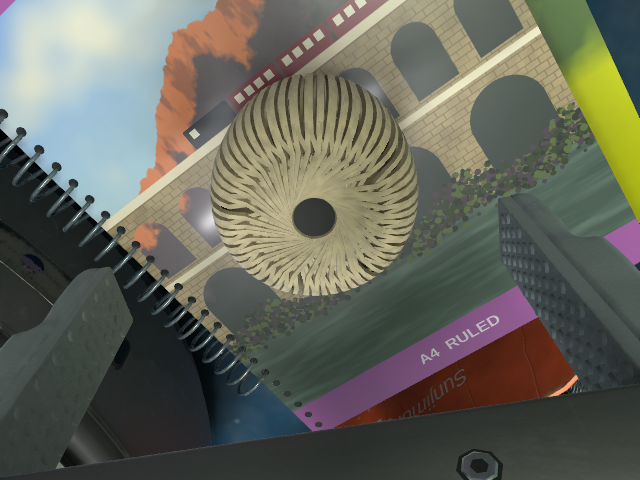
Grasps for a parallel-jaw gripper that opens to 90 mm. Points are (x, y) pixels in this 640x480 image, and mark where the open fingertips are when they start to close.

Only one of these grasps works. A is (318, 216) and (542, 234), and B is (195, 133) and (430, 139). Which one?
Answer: B

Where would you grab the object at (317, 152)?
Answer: [[194, 176], [432, 180]]

